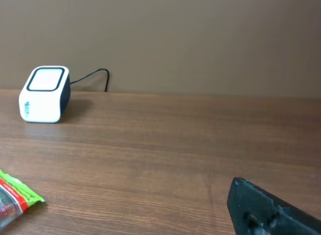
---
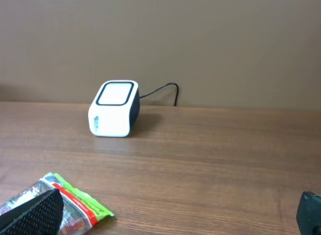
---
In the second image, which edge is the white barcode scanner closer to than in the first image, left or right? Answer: Right
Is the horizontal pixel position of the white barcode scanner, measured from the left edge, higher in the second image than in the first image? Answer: Yes
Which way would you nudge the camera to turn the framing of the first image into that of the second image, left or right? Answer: Left
